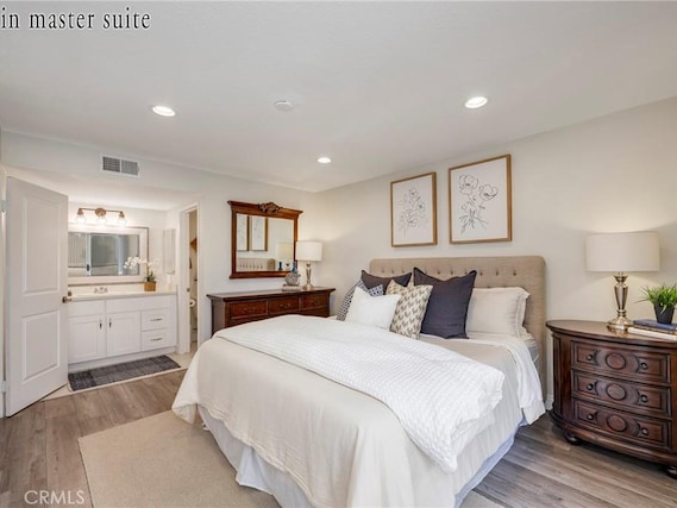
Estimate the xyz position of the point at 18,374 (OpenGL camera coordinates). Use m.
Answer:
(-2.73, -1.03, -2.88)

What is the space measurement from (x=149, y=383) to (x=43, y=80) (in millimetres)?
2866

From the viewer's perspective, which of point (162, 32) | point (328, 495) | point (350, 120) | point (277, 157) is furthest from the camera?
point (277, 157)

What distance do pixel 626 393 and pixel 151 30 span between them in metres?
3.36

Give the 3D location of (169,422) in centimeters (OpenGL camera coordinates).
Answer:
(-135, -135, -268)

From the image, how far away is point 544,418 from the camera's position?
2.72 metres

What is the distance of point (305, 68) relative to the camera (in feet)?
6.32

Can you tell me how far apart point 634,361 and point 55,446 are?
12.7 feet

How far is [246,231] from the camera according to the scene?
440 cm

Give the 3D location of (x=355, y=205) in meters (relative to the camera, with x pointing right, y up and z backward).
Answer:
(0.23, 0.68, -4.61)

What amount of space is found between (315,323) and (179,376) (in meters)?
2.22

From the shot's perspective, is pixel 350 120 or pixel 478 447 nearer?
pixel 478 447

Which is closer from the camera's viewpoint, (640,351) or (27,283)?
(640,351)

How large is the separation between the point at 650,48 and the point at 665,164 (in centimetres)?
97

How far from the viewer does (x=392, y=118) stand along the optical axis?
2.60m

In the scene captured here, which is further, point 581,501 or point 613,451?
point 613,451

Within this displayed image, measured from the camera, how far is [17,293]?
2.87 m

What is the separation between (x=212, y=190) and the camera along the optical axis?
4.10 m

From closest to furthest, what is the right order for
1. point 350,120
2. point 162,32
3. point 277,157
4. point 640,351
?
point 162,32 < point 640,351 < point 350,120 < point 277,157

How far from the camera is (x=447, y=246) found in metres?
3.57

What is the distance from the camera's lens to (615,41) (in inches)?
66.1

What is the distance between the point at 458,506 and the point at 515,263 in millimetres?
1989

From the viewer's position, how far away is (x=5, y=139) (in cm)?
282
